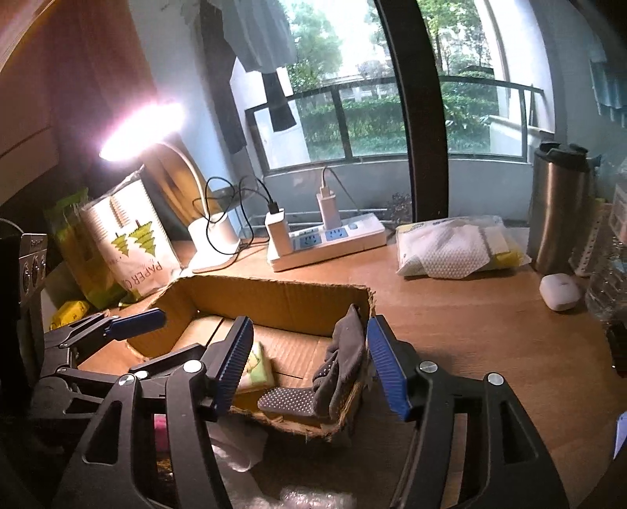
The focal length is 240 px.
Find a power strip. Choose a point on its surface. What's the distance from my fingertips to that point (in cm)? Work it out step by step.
Where the fingertips would meet: pixel (311, 321), depth ≈ 12.9 cm
Power strip: pixel (316, 244), depth ≈ 36.7 cm
Forward = object depth - fingertip depth = 36.7 - 12.9 = 23.8 cm
Right of the fingertips ≈ 1.0 cm
Down from the fingertips ≈ -5.3 cm
Straight-line distance = √(forward² + right² + down²) = √(23.8² + 1.0² + (-5.3)²) = 24.4 cm
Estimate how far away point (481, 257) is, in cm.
24.1
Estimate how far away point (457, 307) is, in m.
0.231
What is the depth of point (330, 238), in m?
0.372
